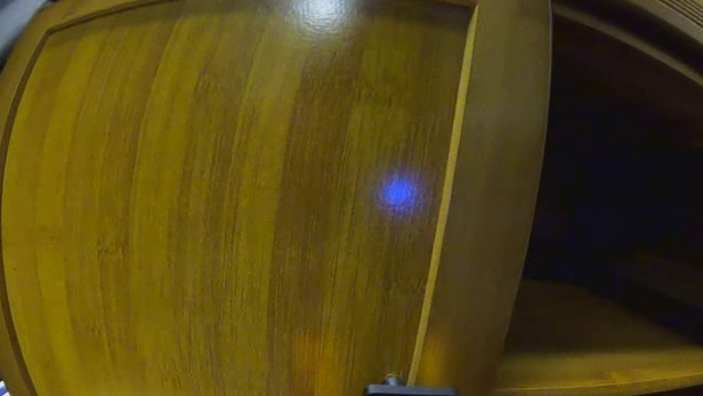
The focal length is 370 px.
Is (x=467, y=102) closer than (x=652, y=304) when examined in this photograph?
Yes

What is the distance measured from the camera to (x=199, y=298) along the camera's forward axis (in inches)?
4.85

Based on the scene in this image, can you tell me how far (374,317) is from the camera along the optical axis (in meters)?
0.12

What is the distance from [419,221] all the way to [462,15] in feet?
0.31

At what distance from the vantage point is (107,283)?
12.1 cm

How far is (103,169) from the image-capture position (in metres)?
0.12

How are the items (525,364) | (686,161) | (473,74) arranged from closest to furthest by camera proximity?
(473,74) → (525,364) → (686,161)

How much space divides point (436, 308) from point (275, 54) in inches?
4.72

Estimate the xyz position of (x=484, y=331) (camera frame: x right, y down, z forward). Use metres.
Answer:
(0.047, 0.052, 0.114)

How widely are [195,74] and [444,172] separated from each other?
0.325 feet

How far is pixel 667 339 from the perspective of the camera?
0.19 m

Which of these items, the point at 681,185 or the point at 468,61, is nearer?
the point at 468,61

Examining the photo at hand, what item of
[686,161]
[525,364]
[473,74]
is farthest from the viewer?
[686,161]

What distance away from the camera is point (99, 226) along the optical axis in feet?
0.39

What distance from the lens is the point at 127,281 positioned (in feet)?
0.40

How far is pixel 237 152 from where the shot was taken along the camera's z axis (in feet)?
0.40

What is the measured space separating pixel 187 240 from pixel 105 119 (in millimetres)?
67

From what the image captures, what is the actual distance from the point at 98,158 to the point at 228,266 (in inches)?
2.93

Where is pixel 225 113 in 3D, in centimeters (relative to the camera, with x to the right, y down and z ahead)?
(-4.4, -3.5, 12.1)

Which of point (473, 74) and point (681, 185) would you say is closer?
point (473, 74)

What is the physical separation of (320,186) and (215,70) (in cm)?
6.4

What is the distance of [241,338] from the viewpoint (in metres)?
0.12

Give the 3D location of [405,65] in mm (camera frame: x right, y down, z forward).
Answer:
(17, -54, 122)
